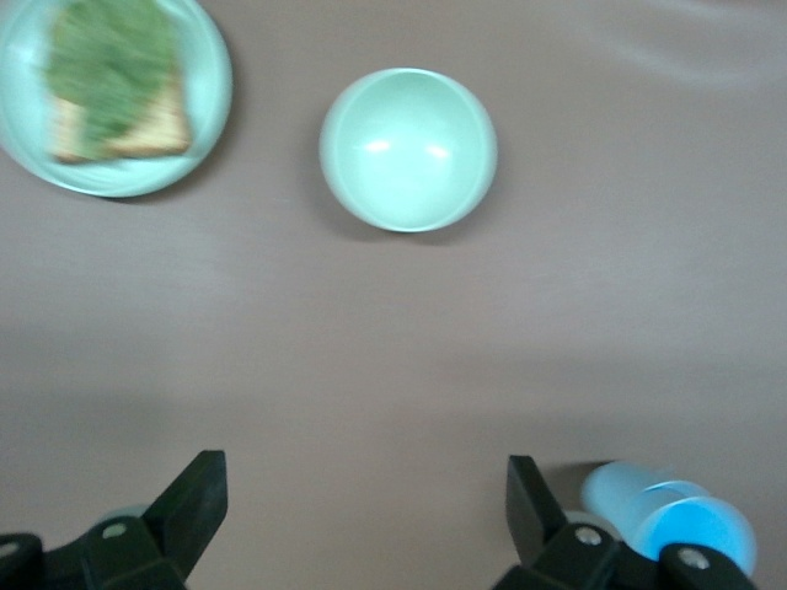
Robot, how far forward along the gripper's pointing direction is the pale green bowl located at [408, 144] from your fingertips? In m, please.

Roughly 0.283 meters ahead of the tips.

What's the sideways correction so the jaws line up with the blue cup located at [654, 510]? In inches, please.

About 7.9 inches right, I think.

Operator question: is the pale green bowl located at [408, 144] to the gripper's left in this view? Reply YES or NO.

NO

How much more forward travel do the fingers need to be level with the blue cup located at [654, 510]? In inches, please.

6.9 inches from the fingertips.

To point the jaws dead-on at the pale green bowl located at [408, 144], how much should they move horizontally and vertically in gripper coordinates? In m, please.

Shift 0.020 meters right and 0.179 meters up.

